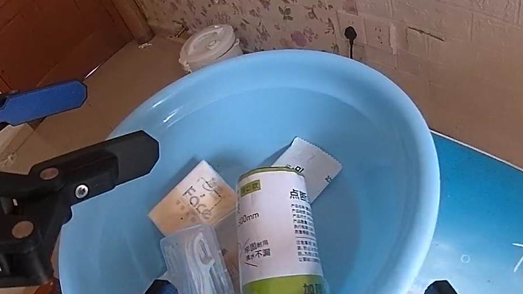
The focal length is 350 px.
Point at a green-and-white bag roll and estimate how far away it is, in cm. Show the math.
Position in the image: (280, 235)
Endpoints: (238, 251), (317, 242)
Span in the image = sqrt((317 - 238)^2 + (251 - 242)^2) = 80 px
True span ≈ 4.4 cm
Depth = focal length * true span / span in the image = 350 * 4.4 / 80 = 19.3 cm
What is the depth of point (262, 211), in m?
0.194
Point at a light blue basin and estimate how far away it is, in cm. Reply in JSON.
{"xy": [392, 136], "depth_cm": 21.6}
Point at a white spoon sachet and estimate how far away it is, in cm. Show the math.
Position in the image: (309, 159)
Endpoints: (287, 147), (328, 184)
Span in the image = sqrt((328 - 287)^2 + (184 - 147)^2) = 55 px
True span ≈ 5.1 cm
Depth = focal length * true span / span in the image = 350 * 5.1 / 55 = 32.5 cm
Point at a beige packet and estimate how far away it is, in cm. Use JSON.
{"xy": [194, 199], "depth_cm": 26.1}
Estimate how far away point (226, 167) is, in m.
0.329
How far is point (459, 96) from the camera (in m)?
0.782
